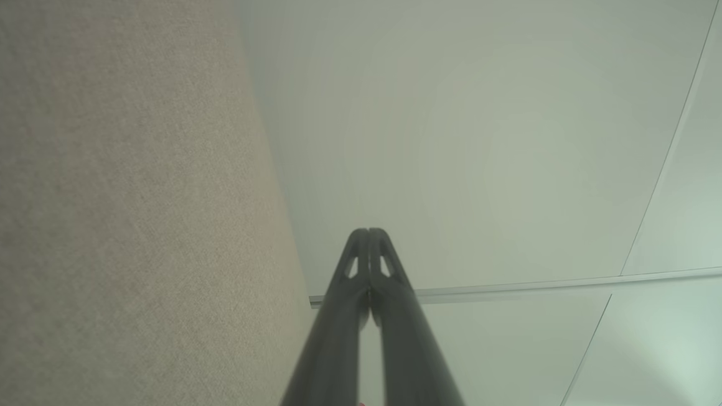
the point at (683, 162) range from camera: 64.5 cm
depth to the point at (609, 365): 98.7 cm
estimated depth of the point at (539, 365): 103.4 cm
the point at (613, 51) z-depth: 57.7 cm
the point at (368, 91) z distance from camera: 68.0 cm
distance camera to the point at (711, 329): 85.0 cm
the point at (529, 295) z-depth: 88.4 cm
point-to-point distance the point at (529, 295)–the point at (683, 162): 49.9 cm
